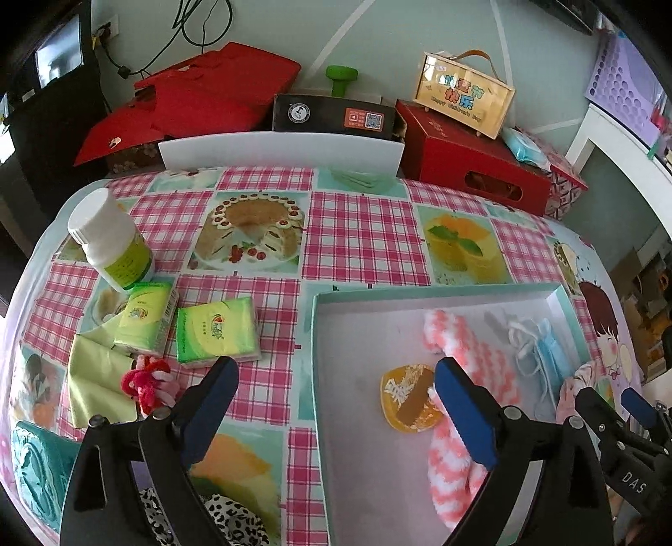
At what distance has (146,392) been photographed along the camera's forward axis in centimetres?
13.2

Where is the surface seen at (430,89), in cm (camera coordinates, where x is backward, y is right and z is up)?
(-39.8, 20.3, 42.4)

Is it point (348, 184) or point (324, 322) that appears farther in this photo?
point (348, 184)

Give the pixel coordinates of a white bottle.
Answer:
(111, 240)

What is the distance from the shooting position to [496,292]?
0.712 ft

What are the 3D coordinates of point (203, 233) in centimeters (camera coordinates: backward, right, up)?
(-24.8, -14.1, 6.0)

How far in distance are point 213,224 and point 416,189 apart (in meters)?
0.257

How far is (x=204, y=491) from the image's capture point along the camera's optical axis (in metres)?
0.124

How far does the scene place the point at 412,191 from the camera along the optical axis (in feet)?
1.022

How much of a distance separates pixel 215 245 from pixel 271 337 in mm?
118

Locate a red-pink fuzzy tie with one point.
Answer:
(148, 382)

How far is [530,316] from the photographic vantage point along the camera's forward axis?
0.742 ft

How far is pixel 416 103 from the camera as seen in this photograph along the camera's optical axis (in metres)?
0.477

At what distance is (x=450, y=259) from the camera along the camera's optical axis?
0.850 feet

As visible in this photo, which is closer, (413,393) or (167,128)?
(413,393)

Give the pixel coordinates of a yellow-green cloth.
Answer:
[99,378]

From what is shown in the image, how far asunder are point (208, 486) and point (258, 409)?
0.247 feet

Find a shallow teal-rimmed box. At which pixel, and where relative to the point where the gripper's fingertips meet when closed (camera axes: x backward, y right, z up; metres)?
(437, 291), offset (-0.072, 0.086, 0.033)

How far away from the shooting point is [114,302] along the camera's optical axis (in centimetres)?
19.5

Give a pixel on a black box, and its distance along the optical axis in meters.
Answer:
(334, 114), 0.308 meters

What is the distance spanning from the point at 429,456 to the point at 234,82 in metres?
0.530

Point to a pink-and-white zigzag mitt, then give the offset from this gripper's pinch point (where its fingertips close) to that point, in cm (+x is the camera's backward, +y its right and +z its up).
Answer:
[475,369], offset (-1.9, 9.5, -1.9)

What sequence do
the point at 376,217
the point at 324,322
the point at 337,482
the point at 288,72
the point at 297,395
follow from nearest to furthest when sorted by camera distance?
the point at 337,482
the point at 297,395
the point at 324,322
the point at 376,217
the point at 288,72
